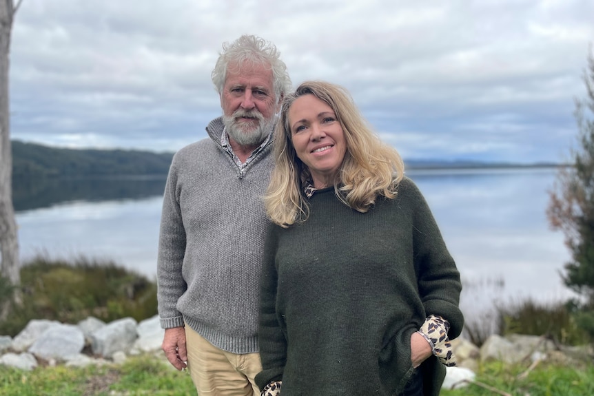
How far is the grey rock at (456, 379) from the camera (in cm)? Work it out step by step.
Endpoints: (444, 378), (475, 378)
True size ≈ 26.9 cm
Size in pixels = 475 − 444 = 31 px
Focal length ≈ 510 px
Distance = focal length × true size ÷ size in pixels = 510 × 26.9 ÷ 31 = 442.5 cm
